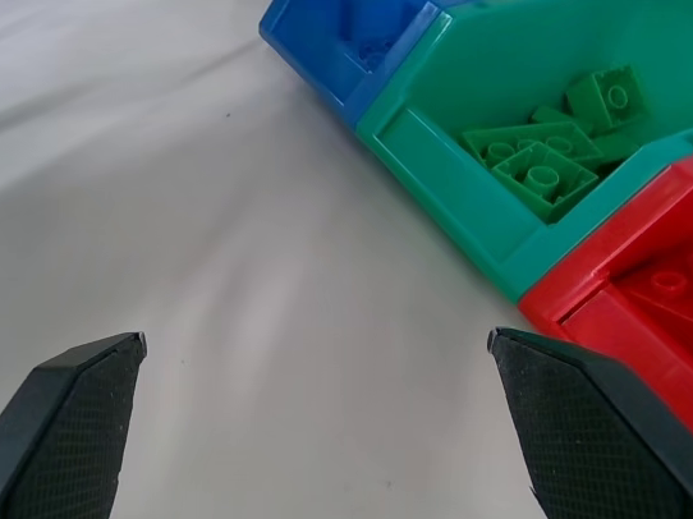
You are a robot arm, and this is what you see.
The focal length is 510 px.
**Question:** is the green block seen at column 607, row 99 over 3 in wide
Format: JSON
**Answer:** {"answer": false}

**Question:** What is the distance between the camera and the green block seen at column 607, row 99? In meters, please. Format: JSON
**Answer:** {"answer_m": 0.269}

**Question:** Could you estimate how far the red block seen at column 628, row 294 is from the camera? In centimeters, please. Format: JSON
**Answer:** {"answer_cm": 17.0}

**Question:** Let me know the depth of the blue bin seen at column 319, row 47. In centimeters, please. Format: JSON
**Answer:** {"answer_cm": 27.0}

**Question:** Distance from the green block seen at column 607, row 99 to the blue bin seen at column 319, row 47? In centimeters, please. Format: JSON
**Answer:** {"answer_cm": 15.8}

